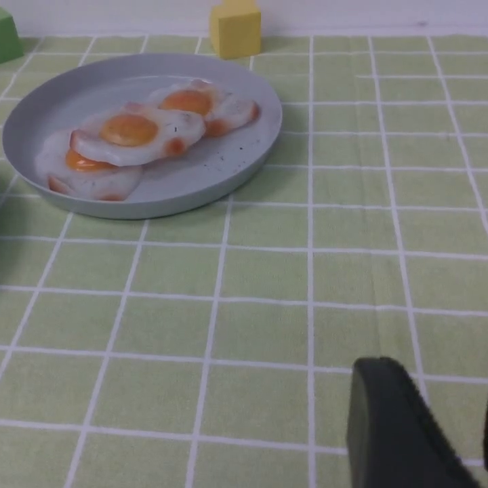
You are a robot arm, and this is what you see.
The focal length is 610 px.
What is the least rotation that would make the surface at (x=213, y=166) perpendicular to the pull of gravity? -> approximately 4°
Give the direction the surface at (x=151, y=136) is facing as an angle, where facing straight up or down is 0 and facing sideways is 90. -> approximately 2°
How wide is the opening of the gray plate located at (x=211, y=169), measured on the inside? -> approximately 7.0 in
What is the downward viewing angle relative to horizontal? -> approximately 43°
